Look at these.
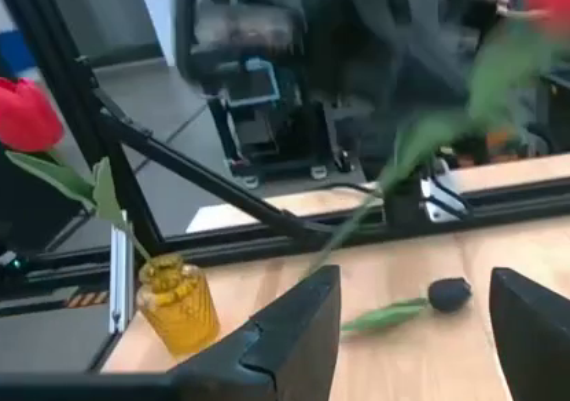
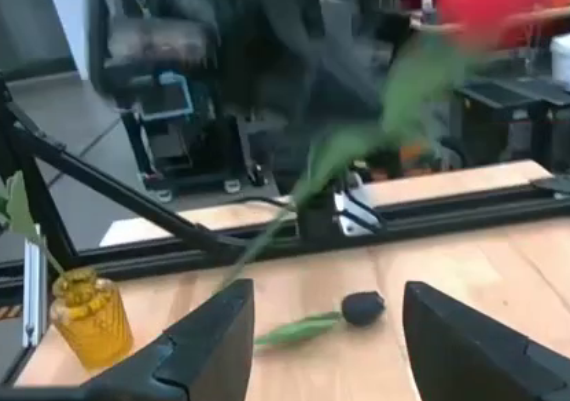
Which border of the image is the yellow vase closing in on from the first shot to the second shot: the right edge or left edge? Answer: Left edge
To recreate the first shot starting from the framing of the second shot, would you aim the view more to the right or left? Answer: Left
